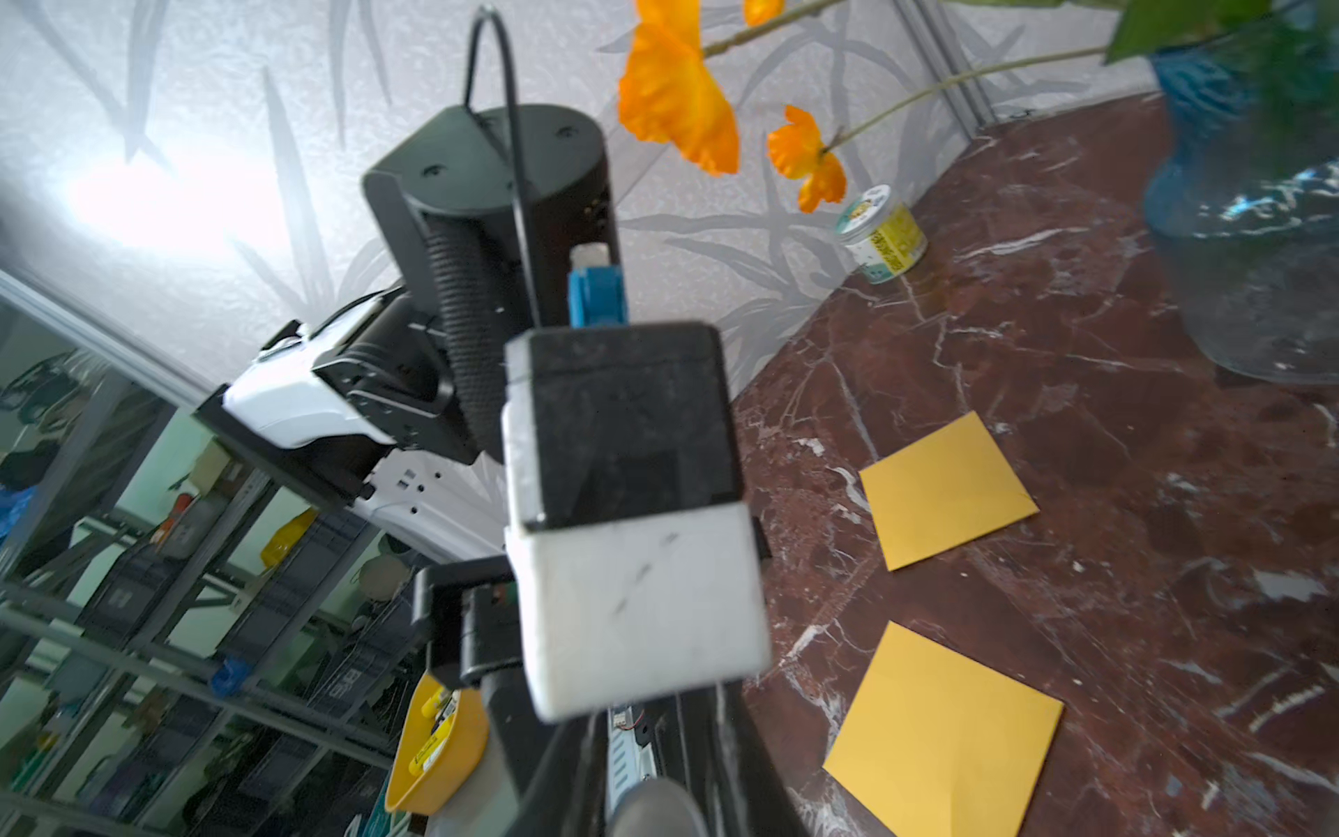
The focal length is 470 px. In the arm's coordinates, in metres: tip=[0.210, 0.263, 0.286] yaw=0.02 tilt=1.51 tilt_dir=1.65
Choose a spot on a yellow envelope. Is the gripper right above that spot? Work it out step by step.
Yellow envelope: at (941, 745)
Going straight down, the gripper lands: below the image
Gap right in the image ≈ -0.028 m
Gap up in the image ≈ 0.099 m
Image right, in the arm's axes = (cos(yaw), sin(yaw)) = (cos(0.02), sin(0.02)) = (1.000, 0.020)
Image up, in the arm's axes = (-sin(yaw), cos(yaw)) = (-0.020, 1.000)
Move = gap right × image right + gap up × image up = -0.028 × (1.000, 0.020) + 0.099 × (-0.020, 1.000) = (-0.030, 0.098) m
New position = tip + move = (0.210, 0.263) + (-0.030, 0.098) = (0.180, 0.361) m
Length of the move = √((-0.030)² + 0.098²) = 0.102 m
Lined up (within 0.02 m)? 0.102 ≥ 0.02, so no
